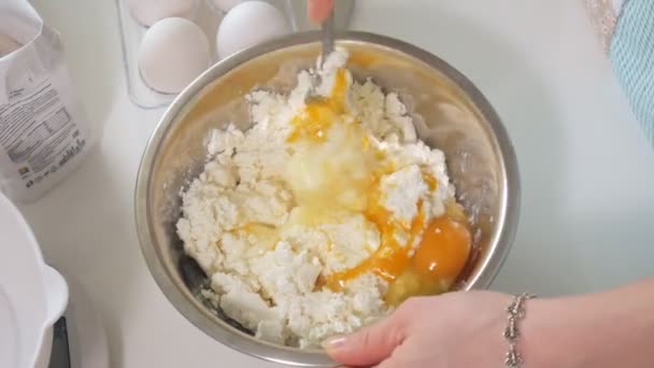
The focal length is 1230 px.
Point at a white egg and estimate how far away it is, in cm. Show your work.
Position in the image: (173, 55)
Endpoints: (151, 87), (195, 24)
Size in the image = √((195 - 151)² + (87 - 24)²) = 77 px
Physical size ≈ 4.6 cm
Depth = focal length · physical size / size in the image = 1230 · 4.6 / 77 = 73.5 cm
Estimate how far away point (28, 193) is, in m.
0.715
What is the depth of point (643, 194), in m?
0.720
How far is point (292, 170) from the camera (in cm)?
70.4
